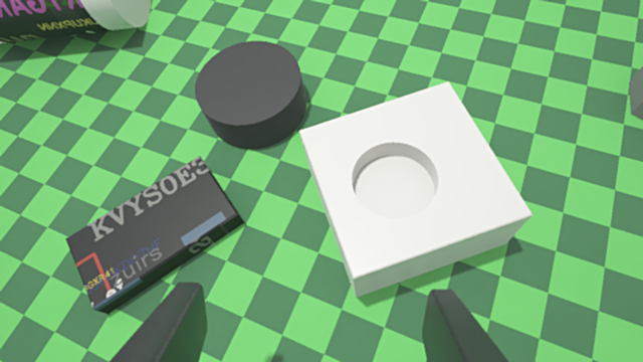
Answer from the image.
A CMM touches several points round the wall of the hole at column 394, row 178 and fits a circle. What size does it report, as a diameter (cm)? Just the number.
3.1

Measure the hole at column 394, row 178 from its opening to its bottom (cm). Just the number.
1.0

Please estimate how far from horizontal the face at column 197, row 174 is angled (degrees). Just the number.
0

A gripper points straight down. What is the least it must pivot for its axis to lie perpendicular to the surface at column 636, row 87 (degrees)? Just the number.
90

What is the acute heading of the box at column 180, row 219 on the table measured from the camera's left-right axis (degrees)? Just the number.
35

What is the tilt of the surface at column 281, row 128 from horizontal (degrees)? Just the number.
90

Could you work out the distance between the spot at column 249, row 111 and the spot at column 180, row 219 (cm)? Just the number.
5.5

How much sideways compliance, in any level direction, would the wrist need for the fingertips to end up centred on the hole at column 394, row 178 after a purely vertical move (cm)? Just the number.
5.6

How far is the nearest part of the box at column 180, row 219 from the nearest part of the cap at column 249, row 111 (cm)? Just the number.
1.5

